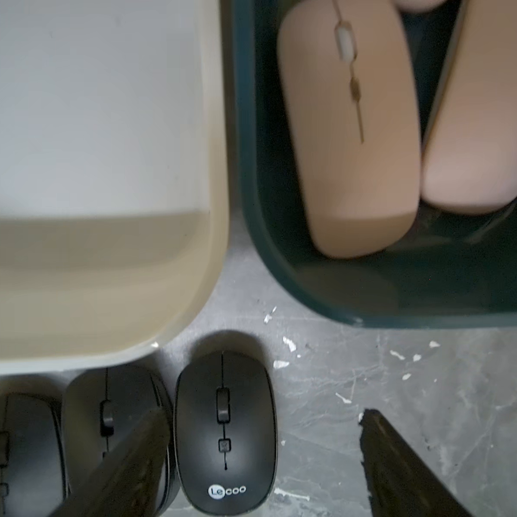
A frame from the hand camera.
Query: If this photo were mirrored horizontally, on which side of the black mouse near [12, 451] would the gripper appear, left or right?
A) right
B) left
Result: B) left
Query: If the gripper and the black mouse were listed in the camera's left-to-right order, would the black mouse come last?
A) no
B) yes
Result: A) no
